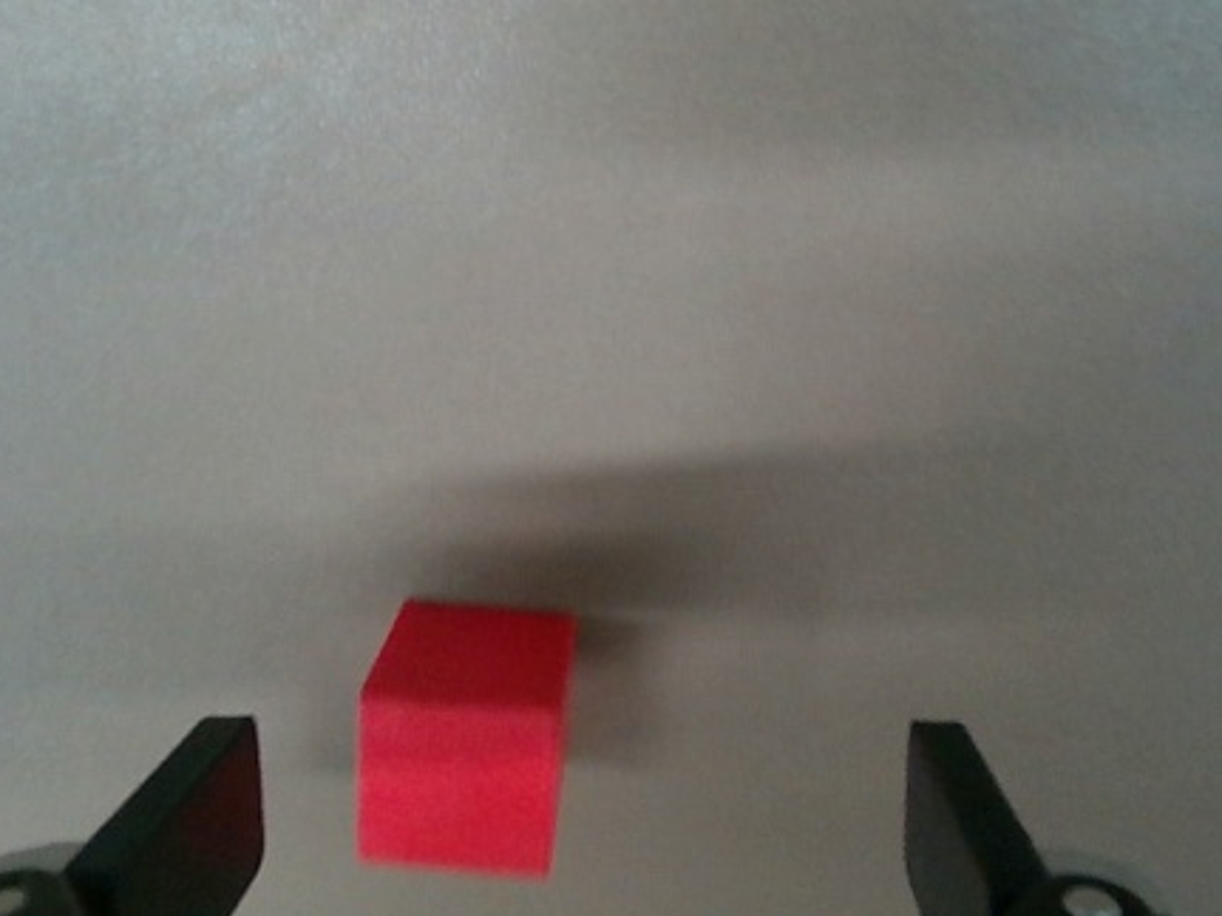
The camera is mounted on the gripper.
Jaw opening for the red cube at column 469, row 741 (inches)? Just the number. 1.4
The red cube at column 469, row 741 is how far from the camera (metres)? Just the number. 0.178
